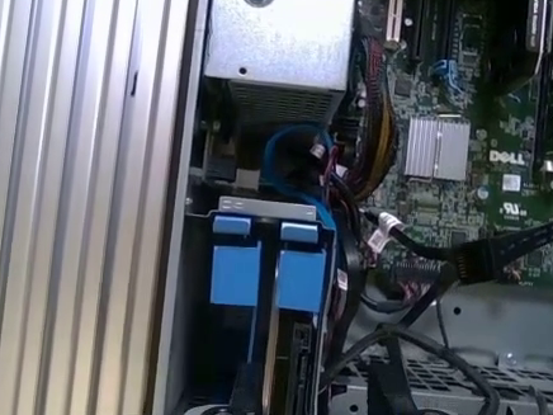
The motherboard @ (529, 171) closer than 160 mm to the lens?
No

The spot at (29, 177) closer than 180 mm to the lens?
No

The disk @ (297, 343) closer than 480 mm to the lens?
Yes

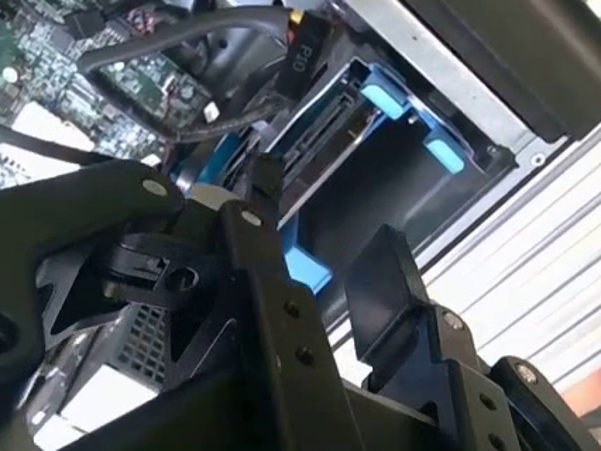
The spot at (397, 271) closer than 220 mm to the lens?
Yes

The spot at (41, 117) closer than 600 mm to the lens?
Yes

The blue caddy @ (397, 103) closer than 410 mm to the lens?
Yes

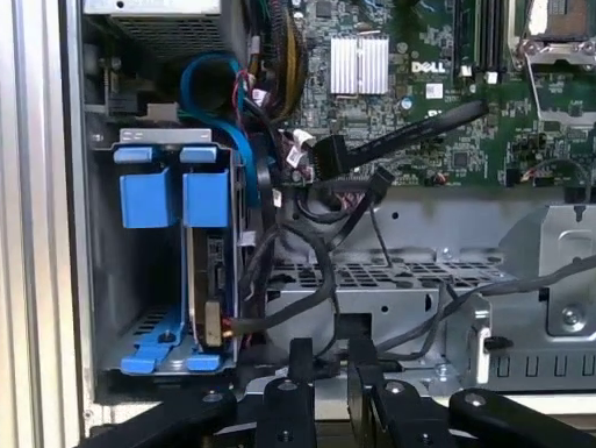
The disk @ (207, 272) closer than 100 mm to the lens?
No

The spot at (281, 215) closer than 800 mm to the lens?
Yes

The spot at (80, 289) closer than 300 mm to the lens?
Yes

